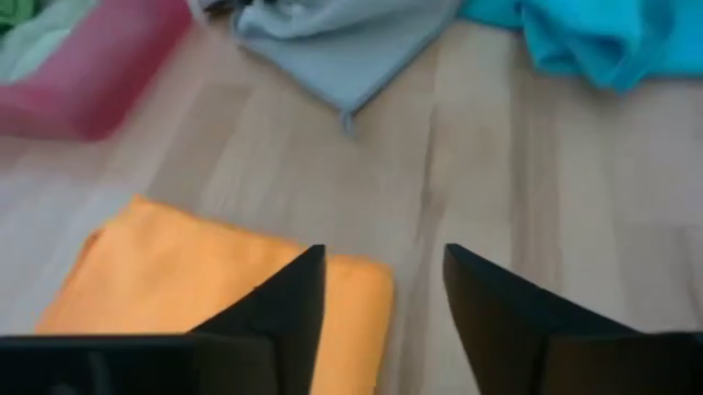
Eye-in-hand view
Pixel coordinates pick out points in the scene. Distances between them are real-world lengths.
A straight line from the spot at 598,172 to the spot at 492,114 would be 0.067 meters long.
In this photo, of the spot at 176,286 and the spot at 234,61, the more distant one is the spot at 234,61.
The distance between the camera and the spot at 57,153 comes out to 0.285 meters.
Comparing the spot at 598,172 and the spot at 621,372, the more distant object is the spot at 598,172.
